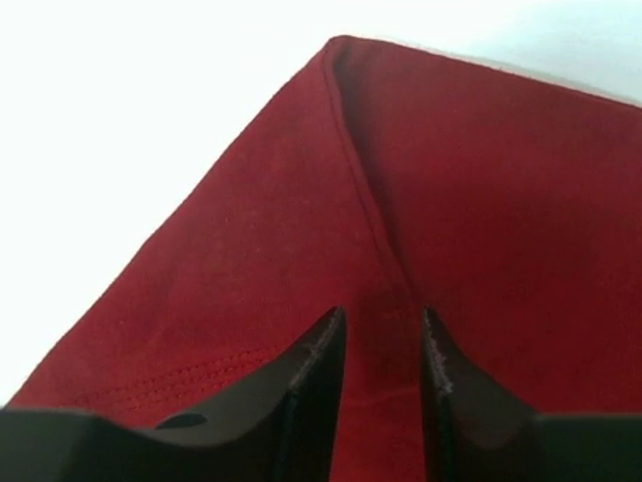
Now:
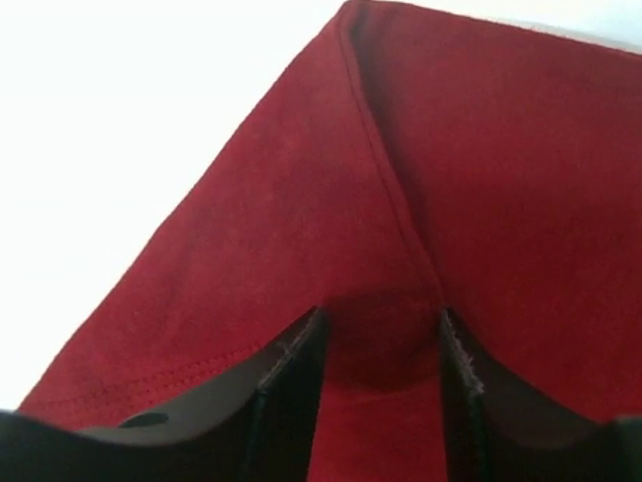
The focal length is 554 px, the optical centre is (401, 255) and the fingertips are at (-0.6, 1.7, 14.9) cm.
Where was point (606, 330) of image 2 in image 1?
[567, 344]
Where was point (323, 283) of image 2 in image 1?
[302, 294]
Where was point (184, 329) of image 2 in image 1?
[168, 338]
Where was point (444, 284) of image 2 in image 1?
[415, 296]
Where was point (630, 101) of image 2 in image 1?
[587, 136]
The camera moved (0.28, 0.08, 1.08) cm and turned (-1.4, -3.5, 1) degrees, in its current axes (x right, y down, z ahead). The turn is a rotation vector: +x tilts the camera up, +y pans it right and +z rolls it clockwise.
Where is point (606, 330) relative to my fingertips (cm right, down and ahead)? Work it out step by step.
In image 1: (567, 344)
Lens distortion: small
With the camera's turn undone = (567, 344) rotated by (1.4, 3.5, -1) degrees = (605, 329)
Disparity in x = 605 - 606 = -1 px, too small to triangulate
Depth ≈ 14.7 cm
Right of the camera = (x - centre x) · depth / focal length = (606 - 401) · 14.7 / 554 = 5.4 cm
Down from the camera = (y - centre y) · depth / focal length = (330 - 255) · 14.7 / 554 = 2.0 cm
Offset = (right, down, depth) - fingertips = (5.4, 2.0, 14.7) - (-0.6, 1.7, 14.9) = (6.0, 0.3, -0.2) cm
If I closed now, would that point be between the fingertips? no
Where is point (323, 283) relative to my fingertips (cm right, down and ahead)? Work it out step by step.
In image 1: (302, 294)
Lens distortion: small
With the camera's turn undone = (302, 294) rotated by (1.4, 3.5, -1) degrees = (337, 282)
Disparity in x = 337 - 323 = 14 px
Pixels from centre = 337 - 401 = -64 px
Depth = (focal length · move right - pixels from centre · move ahead) / disparity = (554 · 0.28 - (-64) · 1.08) / 14 = (155.12 - (-69.12)) / 14 = 224.24 / 14 = 16.0 cm
Right of the camera = (x - centre x) · depth / focal length = (323 - 401) · 16.0 / 554 = -2.3 cm
Down from the camera = (y - centre y) · depth / focal length = (283 - 255) · 16.0 / 554 = 0.8 cm
Offset = (right, down, depth) - fingertips = (-2.3, 0.8, 16.0) - (-0.6, 1.7, 14.9) = (-1.7, -0.9, 1.1) cm
If I closed now, would that point be between the fingertips? maybe
